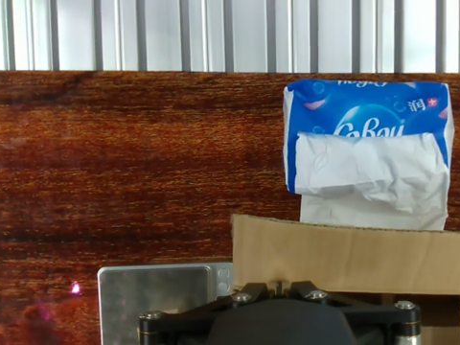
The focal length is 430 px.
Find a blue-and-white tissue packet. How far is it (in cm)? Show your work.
Pixel: (369, 128)
Edges: (284, 152), (451, 156)
Size in the image = sqrt((451 - 284)^2 + (156 - 152)^2) = 167 px
Real size ≈ 14.4 cm
Depth = focal length * real size / size in the image = 430 * 14.4 / 167 = 37.1 cm
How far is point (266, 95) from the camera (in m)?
0.413
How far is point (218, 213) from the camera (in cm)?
41.9
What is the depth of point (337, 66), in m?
0.415
